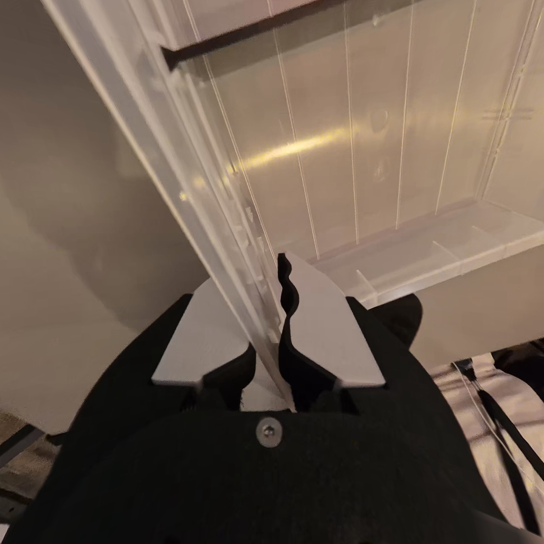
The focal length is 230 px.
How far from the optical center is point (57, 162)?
115 mm

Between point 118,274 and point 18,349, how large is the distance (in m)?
0.105

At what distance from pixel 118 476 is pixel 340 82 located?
174 millimetres

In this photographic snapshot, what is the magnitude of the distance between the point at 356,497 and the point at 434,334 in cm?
33.7

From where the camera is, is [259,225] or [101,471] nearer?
[101,471]

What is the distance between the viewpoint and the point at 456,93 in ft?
0.453

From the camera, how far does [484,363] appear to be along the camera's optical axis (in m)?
0.408

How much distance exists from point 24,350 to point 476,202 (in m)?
0.382

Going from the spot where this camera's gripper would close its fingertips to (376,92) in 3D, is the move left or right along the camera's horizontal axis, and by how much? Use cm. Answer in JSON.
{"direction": "right", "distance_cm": 6.0}

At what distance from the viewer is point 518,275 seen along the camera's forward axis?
26.7 cm

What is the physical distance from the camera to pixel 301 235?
0.173 m

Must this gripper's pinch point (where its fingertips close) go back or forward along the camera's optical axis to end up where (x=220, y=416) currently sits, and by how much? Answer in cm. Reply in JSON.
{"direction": "back", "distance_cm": 9.2}

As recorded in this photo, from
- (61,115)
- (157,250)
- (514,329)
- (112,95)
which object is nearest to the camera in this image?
(112,95)

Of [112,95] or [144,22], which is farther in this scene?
[144,22]

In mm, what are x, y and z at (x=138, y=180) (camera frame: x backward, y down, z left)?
(-128, -51, 75)

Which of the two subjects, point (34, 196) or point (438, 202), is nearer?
point (34, 196)

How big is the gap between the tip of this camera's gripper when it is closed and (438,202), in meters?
0.148

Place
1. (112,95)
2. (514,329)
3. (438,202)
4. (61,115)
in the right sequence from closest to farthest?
(112,95) < (61,115) < (438,202) < (514,329)

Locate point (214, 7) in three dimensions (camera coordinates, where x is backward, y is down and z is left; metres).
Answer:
(-0.098, -0.114, 0.025)

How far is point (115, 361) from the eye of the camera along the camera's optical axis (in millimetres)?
67

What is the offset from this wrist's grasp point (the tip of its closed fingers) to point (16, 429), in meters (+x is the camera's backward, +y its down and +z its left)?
(-1.123, 0.885, 1.417)

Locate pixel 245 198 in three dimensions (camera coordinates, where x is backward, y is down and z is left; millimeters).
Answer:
(-146, -47, 17)

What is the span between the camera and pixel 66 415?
0.233 metres

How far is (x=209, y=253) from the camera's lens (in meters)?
0.060

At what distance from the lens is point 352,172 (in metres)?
0.153

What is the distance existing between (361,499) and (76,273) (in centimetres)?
18.5

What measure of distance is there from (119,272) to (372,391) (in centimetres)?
16.5
